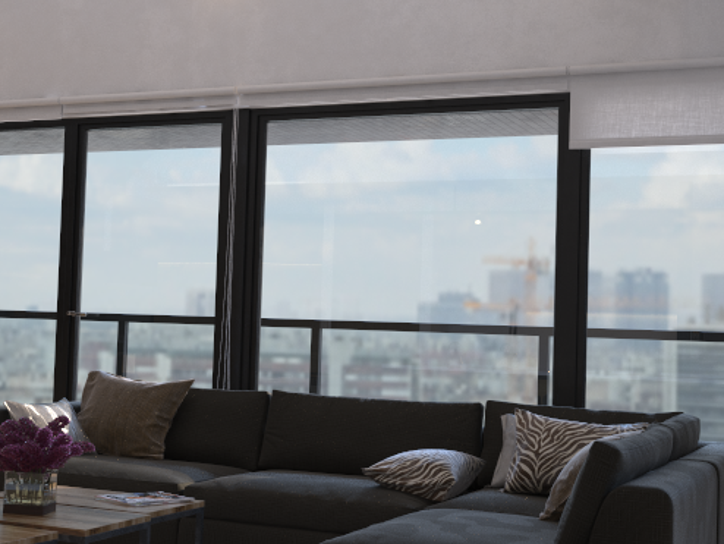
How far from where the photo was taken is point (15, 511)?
12.9 ft

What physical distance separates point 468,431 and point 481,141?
1.41 metres

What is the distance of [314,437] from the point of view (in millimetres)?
5557

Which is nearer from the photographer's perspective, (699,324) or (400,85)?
(699,324)

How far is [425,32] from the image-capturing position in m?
6.06

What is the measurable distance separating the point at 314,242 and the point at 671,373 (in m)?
1.75

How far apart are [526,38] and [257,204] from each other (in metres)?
1.52

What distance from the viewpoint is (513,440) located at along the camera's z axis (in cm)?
514

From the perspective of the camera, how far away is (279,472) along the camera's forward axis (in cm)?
530

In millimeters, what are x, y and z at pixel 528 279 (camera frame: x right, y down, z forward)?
(735, 32, 5911)

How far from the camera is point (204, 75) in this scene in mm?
6468

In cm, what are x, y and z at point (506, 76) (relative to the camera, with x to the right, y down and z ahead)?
(64, -87, 587)

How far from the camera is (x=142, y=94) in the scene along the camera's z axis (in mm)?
6536

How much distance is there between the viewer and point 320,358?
246 inches

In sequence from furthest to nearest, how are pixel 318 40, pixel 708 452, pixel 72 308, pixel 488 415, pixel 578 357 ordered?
pixel 72 308
pixel 318 40
pixel 578 357
pixel 488 415
pixel 708 452

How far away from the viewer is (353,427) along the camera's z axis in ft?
18.1

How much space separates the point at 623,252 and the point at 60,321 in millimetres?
2903

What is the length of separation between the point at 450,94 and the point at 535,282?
93cm

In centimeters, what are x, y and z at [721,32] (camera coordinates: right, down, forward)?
(149, -100, 560)

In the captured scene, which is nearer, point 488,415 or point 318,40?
point 488,415

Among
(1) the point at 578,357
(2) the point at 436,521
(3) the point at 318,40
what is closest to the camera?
(2) the point at 436,521

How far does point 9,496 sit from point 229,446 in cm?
184

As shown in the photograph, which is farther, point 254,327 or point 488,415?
point 254,327
